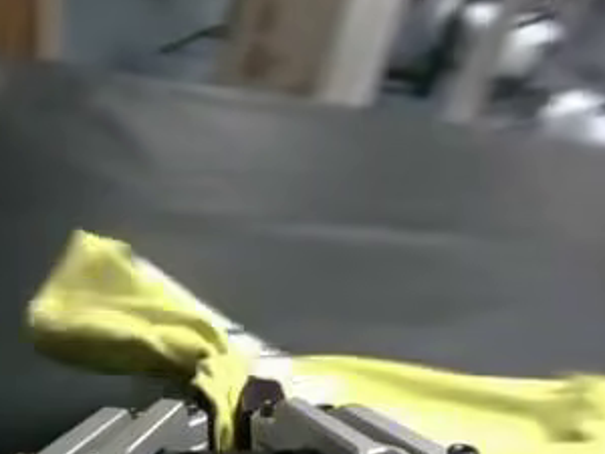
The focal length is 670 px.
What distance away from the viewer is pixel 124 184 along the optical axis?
484 mm

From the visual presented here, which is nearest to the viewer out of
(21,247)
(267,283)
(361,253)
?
(21,247)

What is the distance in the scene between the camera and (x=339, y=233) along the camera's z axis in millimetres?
533

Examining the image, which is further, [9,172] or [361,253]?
[361,253]

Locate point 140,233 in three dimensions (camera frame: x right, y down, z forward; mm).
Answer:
(-113, 4, 449)

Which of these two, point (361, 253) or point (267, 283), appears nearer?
point (267, 283)

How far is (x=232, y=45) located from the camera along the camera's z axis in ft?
5.009

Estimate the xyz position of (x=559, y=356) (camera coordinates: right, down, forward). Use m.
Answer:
(0.182, 0.093, 0.511)

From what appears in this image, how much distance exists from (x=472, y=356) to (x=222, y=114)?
0.304 metres

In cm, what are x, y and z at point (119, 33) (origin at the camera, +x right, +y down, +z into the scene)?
(-73.7, -77.9, 259.0)

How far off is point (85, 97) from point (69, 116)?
3.6 cm

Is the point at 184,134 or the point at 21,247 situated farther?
the point at 184,134

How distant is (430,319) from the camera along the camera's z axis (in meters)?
0.490

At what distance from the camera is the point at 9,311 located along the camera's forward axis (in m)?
0.356

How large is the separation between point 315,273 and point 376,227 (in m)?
0.096

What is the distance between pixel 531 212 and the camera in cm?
67.2

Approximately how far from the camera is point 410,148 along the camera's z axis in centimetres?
68.8

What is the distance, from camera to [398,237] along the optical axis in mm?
557

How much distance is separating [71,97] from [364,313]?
305 millimetres

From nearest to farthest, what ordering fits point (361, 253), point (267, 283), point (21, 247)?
1. point (21, 247)
2. point (267, 283)
3. point (361, 253)

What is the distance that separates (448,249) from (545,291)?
83mm

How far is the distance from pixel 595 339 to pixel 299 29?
0.881 m

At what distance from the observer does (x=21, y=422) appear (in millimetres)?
310
